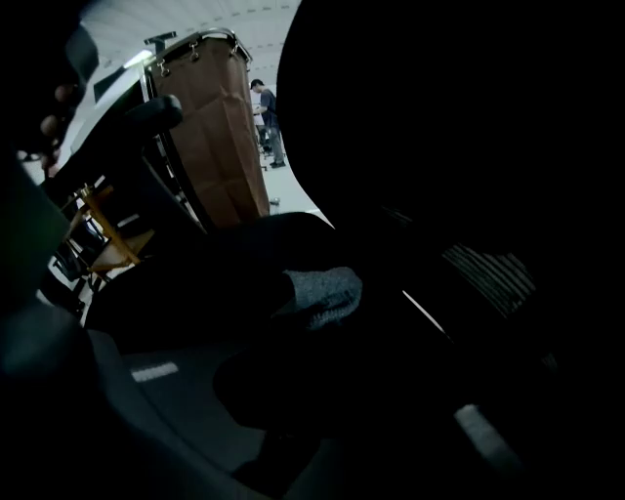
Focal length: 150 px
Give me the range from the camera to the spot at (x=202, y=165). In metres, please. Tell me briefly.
Along the camera's viewing axis, the spot at (x=202, y=165) is 0.449m out.
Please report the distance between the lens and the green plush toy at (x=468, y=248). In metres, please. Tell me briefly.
I can't answer that: there isn't a green plush toy in the photo.
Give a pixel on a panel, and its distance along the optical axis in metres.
(x=220, y=137), 0.398m
